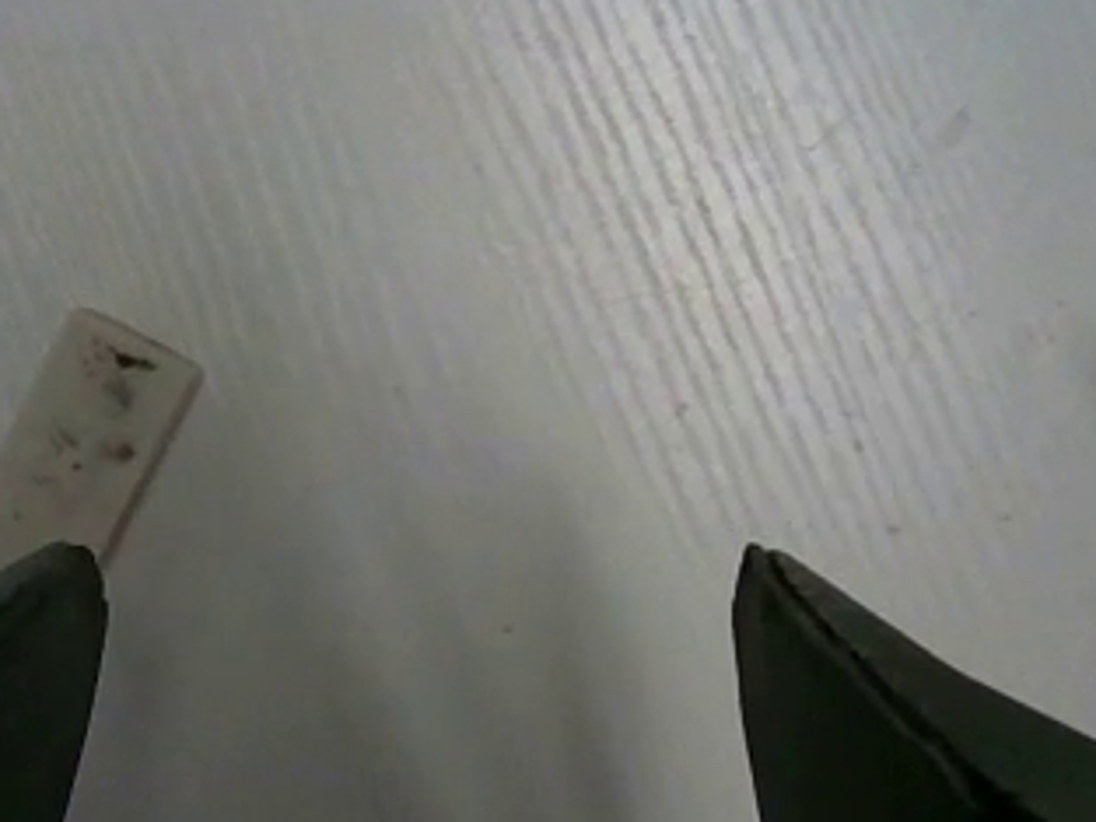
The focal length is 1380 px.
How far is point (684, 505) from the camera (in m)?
0.213
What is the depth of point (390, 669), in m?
0.215
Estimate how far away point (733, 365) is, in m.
0.212
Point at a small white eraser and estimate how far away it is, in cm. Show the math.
Location: (103, 411)
Endpoints: (2, 451), (127, 514)
Size in pixels = √((127 − 2)² + (514 − 451)²) = 140 px
True size ≈ 2.1 cm
Depth = focal length × true size ÷ size in pixels = 1380 × 2.1 ÷ 140 = 20.7 cm
